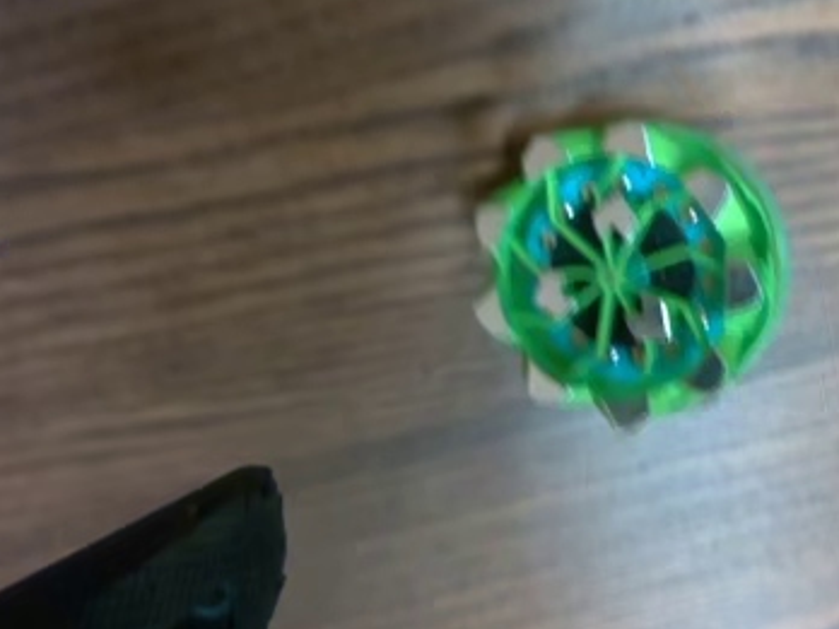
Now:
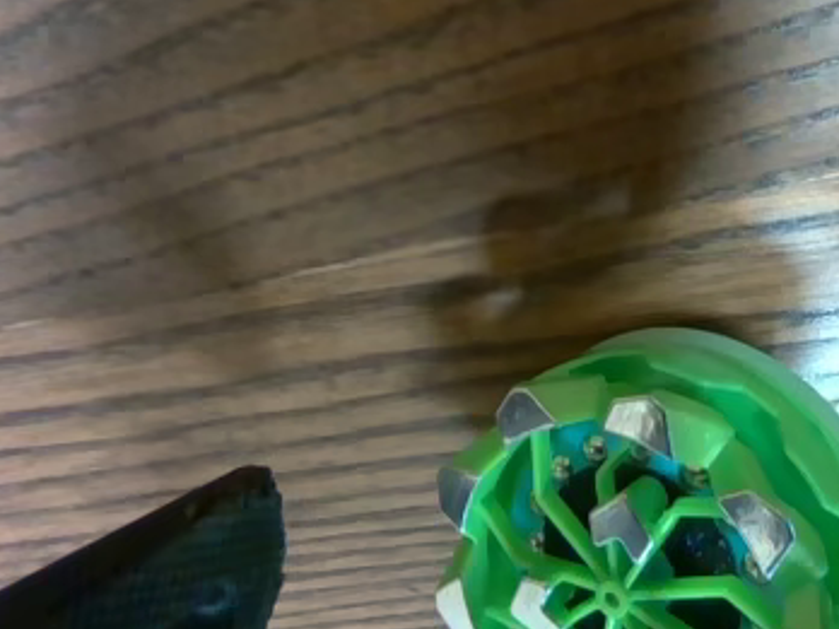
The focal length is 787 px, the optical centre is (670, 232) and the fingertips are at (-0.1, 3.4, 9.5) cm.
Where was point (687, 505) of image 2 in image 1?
[660, 202]
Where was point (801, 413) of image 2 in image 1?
[725, 155]
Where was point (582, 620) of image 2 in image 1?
[584, 307]
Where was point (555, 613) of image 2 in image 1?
[568, 293]
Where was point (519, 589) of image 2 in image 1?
[539, 285]
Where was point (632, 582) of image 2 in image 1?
[624, 260]
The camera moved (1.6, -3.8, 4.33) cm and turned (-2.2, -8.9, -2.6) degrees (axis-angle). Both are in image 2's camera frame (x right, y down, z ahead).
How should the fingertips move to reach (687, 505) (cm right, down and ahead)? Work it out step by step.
Match in image 1: (660, 202)
Lens distortion: small
With the camera's turn undone = (660, 202) rotated by (2.2, 8.9, 2.6) degrees = (785, 174)
Shift in y = 174 - 505 = -331 px
Pixels from centre = 174 - 232 = -58 px
Depth = (focal length * move down - pixels from centre * move ahead) / shift = (787 * (-3.8) - (-58) * 4.33) / (-331) = (-2990.6 - (-251.14)) / (-331) = -2739.46 / (-331) = 8.3 cm
Right of the camera = (x - centre x) * depth / focal length = (687 - 670) * 8.3 / 787 = 0.2 cm
Down from the camera = (y - centre y) * depth / focal length = (505 - 232) * 8.3 / 787 = 2.9 cm
Offset = (right, down, depth) - fingertips = (0.2, 2.9, 8.3) - (-0.1, 3.4, 9.5) = (0.3, -0.5, -1.2) cm
Between the fingers? yes
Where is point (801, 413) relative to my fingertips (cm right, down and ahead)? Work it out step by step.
Match in image 1: (725, 155)
Lens distortion: small
With the camera's turn undone = (725, 155) rotated by (2.2, 8.9, 2.6) degrees = (855, 128)
Shift in y = 128 - 413 = -285 px
Pixels from centre = 128 - 232 = -104 px
Depth = (focal length * move down - pixels from centre * move ahead) / shift = (787 * (-3.8) - (-104) * 4.33) / (-285) = (-2990.6 - (-450.32)) / (-285) = -2540.28 / (-285) = 8.9 cm
Right of the camera = (x - centre x) * depth / focal length = (801 - 670) * 8.9 / 787 = 1.5 cm
Down from the camera = (y - centre y) * depth / focal length = (413 - 232) * 8.9 / 787 = 2.0 cm
Offset = (right, down, depth) - fingertips = (1.5, 2.0, 8.9) - (-0.1, 3.4, 9.5) = (1.6, -1.4, -0.6) cm
Between the fingers? maybe
